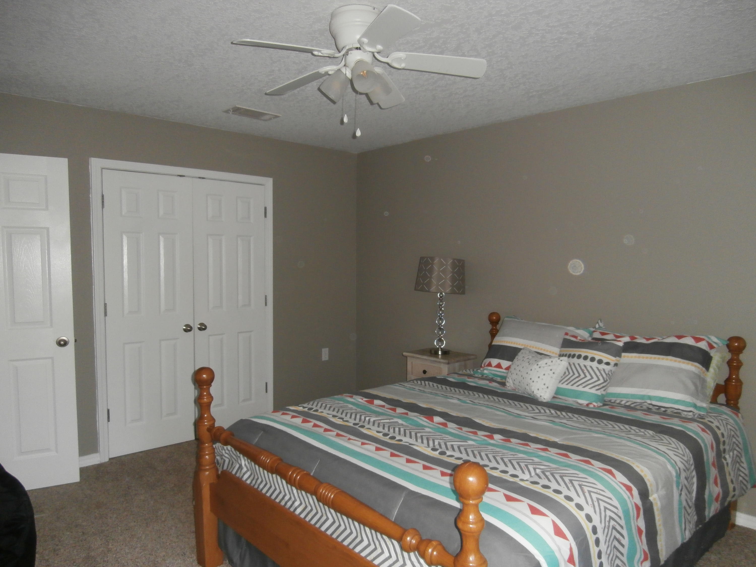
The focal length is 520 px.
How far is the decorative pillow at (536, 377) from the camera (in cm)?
293.4
